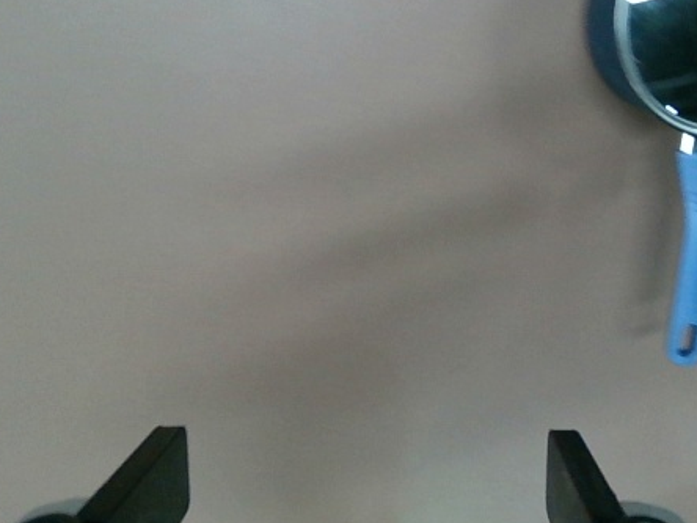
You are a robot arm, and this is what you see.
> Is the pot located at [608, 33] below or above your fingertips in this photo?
above
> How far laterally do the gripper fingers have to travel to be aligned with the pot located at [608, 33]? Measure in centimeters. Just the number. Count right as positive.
+14.8
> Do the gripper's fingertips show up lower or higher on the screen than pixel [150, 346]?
lower
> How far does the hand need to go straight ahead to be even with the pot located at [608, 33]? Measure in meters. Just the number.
0.272
